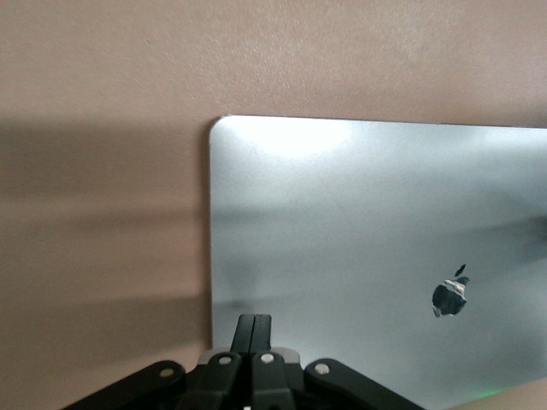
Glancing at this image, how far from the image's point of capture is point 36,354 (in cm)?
15.4

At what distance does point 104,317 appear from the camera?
0.524 ft

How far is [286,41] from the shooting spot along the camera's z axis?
14.9cm

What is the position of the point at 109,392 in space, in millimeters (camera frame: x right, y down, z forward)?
(-51, 56, 100)

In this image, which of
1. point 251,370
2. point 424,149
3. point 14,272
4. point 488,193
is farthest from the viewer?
point 488,193

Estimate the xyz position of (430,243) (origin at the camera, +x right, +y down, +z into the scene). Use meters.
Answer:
(0.095, 0.021, 0.204)

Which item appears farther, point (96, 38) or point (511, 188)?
point (511, 188)

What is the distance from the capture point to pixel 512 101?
199 mm

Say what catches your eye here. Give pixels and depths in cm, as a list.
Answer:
- logo [450,294]: 22.3 cm

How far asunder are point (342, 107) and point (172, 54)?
0.273 feet

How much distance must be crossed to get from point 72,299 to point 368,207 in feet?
0.51

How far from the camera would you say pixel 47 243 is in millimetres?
142

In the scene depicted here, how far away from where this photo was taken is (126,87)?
5.32 inches

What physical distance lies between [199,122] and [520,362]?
0.32 meters

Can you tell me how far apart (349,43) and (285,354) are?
147 mm

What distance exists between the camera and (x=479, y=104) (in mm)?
192

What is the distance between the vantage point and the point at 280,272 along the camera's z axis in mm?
177

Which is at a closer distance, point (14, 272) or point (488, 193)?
point (14, 272)
